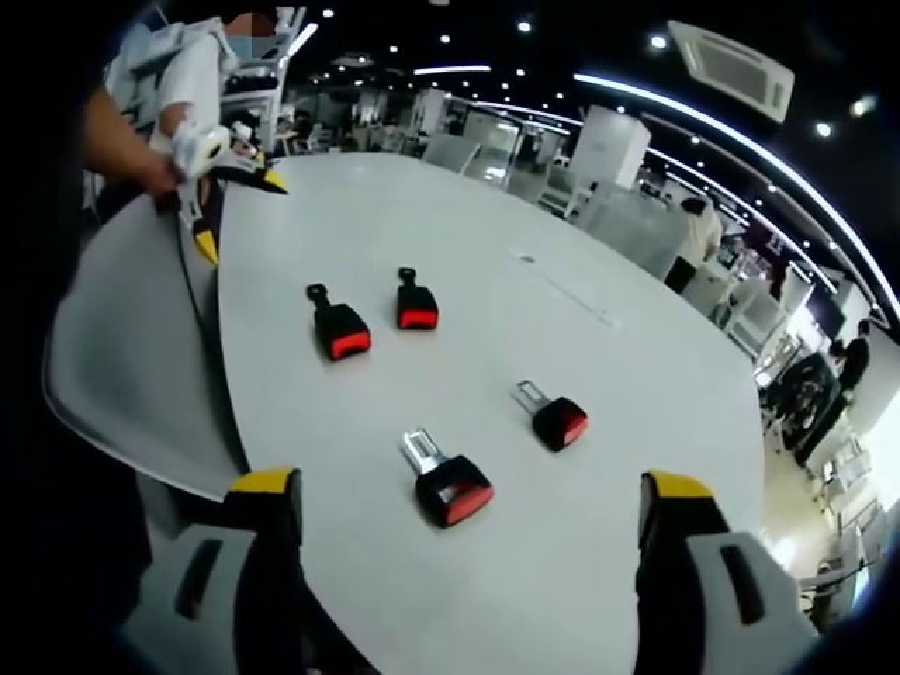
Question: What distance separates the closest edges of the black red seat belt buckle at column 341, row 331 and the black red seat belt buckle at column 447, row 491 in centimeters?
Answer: 10.5 cm

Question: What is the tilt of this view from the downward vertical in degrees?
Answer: 51 degrees

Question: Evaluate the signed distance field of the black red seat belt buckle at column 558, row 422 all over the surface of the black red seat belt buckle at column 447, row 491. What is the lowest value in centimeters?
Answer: 9.0 cm

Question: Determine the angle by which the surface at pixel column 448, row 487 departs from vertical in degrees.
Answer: 86 degrees

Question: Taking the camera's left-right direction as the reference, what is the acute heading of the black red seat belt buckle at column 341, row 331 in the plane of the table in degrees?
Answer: 49 degrees

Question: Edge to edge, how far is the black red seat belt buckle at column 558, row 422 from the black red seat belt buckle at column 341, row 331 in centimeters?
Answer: 17.1 cm

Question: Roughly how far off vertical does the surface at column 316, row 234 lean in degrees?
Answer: 90 degrees

